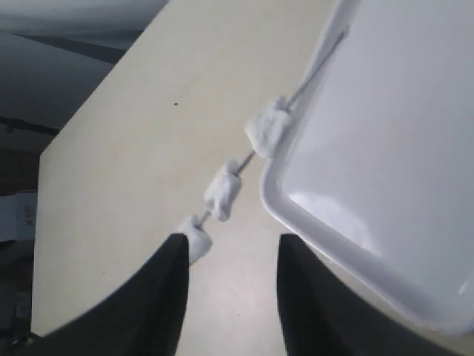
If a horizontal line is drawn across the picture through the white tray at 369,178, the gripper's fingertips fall below it.
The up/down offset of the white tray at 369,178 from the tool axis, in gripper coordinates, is 1.3 inches down.
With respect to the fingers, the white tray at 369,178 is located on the right.
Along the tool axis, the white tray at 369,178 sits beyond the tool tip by 5.7 inches.
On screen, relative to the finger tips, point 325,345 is lower.
